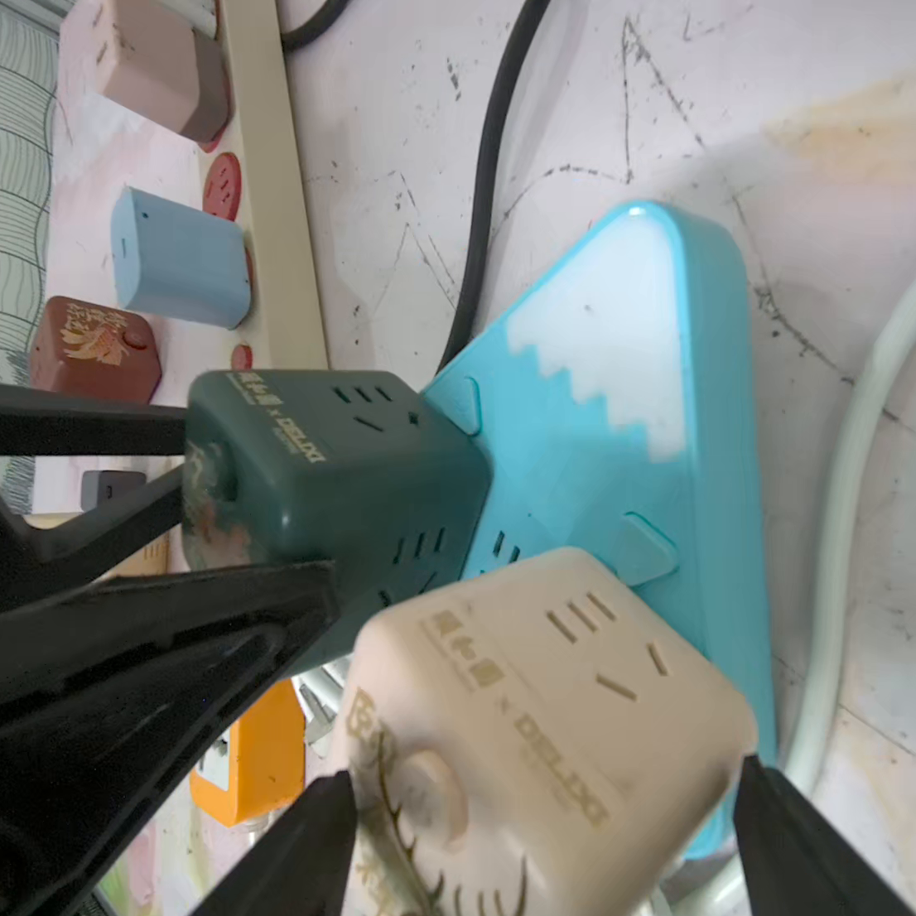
Query: With image rows numbered from the top starting at zero, is the row number of the white plug smaller than that of the brown cube located at [96, 357]?
a. no
b. yes
Result: a
Query: For a viewer looking at a mirror reflection of this photo, which item sits on the right-hand side, the white plug or the brown cube located at [96, 357]?
a. the brown cube
b. the white plug
Result: a
Query: Going straight to the brown cube located at [96, 357] from the white plug, does the wrist move toward the image's left or right side?
a. right
b. left
Result: b
Query: First claim: the white plug is not nearer the camera than the brown cube located at [96, 357]. Second claim: the brown cube located at [96, 357] is not nearer the camera than the white plug. Which is accurate, the second claim or the first claim?
a. the second claim
b. the first claim
Result: a
Query: Suppose you list the objects from nearest to farthest relative to the camera. Is the white plug listed earlier than the brown cube located at [96, 357]?
a. no
b. yes
Result: b
